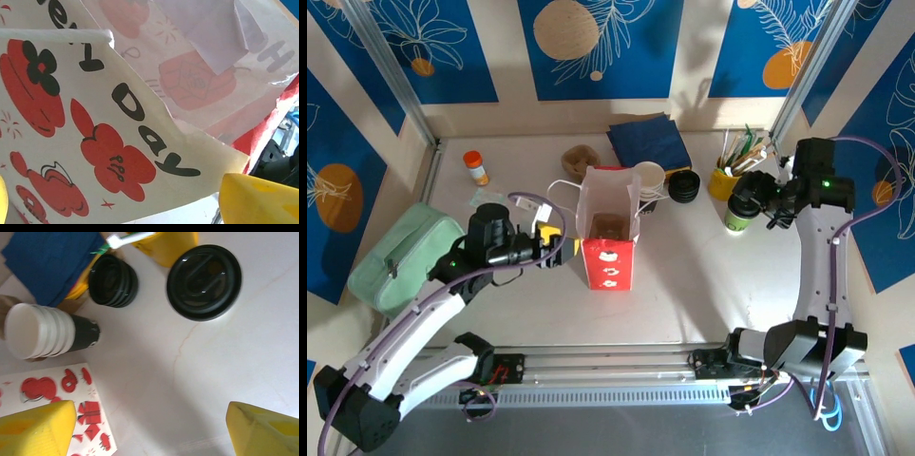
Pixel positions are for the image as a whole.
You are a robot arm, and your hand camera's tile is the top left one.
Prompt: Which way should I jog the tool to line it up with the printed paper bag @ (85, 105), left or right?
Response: Relative to my fingers, the printed paper bag @ (85, 105) is on my left.

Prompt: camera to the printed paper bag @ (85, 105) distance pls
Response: The camera sees the printed paper bag @ (85, 105) at a depth of 12.4 cm.

